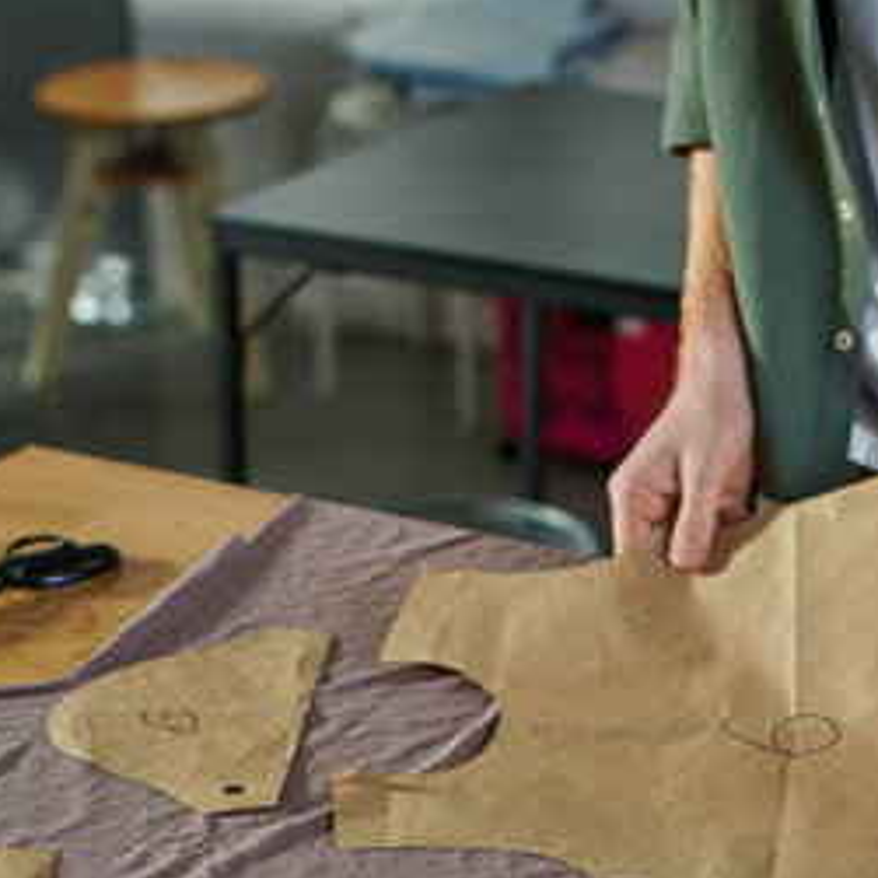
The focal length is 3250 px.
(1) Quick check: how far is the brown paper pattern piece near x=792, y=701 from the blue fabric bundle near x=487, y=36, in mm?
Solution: about 2832mm
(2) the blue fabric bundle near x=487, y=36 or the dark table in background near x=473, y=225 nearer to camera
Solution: the dark table in background
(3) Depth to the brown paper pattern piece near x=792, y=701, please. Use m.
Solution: about 2.246m
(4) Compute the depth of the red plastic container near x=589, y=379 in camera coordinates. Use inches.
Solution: about 186.9in
